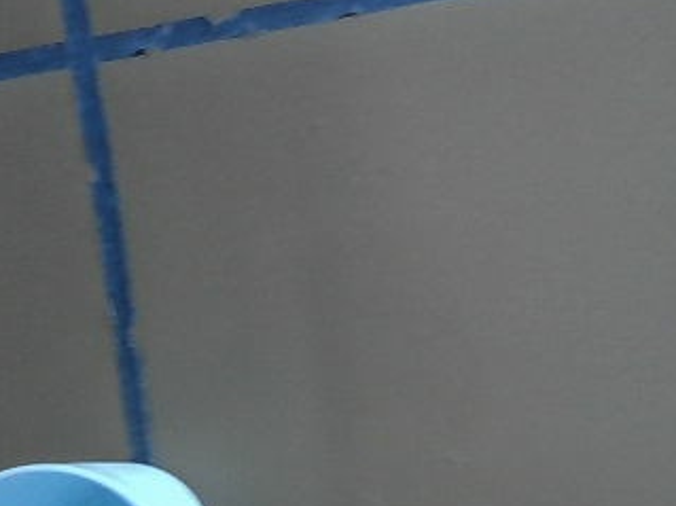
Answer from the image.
<question>How far does the spot at <505, 371> lie from the point of view of this shot? Tell me briefly.</question>
<answer>The depth is 34.0 centimeters.</answer>
<question>In this picture, how far from the camera is the spot at <600, 367>? Tell me briefly.</question>
<answer>Roughly 33.8 centimeters.</answer>
<question>need distance the spot at <159, 297> to the spot at <600, 367>
Tell me briefly.</question>
<answer>I get 15.7 centimeters.</answer>
<question>Quick one: depth of the spot at <312, 17>? Tell me briefly.</question>
<answer>I'd say 35.5 centimeters.</answer>
<question>Along the viewing direction, how far away is the spot at <335, 367>? Tell me briefly.</question>
<answer>34.4 centimeters or so.</answer>
<question>What's the spatial distance between the spot at <590, 119> and the spot at <505, 371>? Tell me briefly.</question>
<answer>Close to 9.3 centimeters.</answer>
<question>depth from camera for the spot at <119, 30>
Tell me briefly.</question>
<answer>Its depth is about 35.9 centimeters.</answer>
